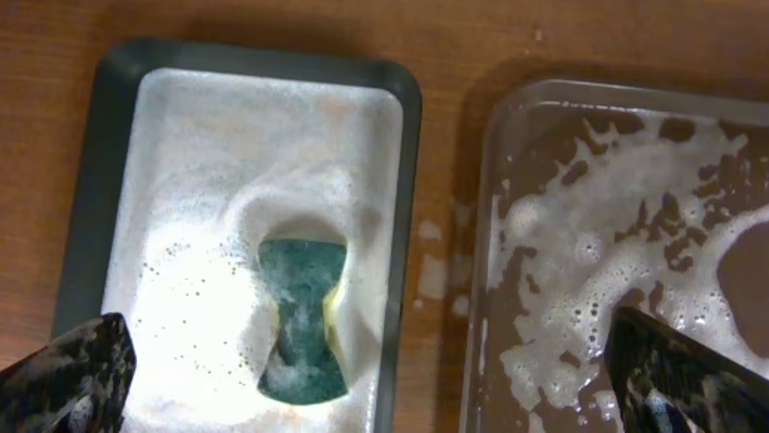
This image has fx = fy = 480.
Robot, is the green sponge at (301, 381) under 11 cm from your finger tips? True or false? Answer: false
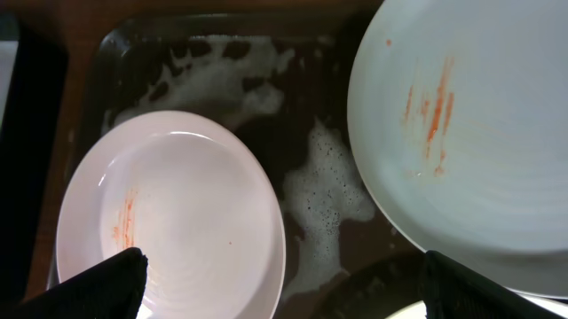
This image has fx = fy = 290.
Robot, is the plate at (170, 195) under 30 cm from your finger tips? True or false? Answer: true
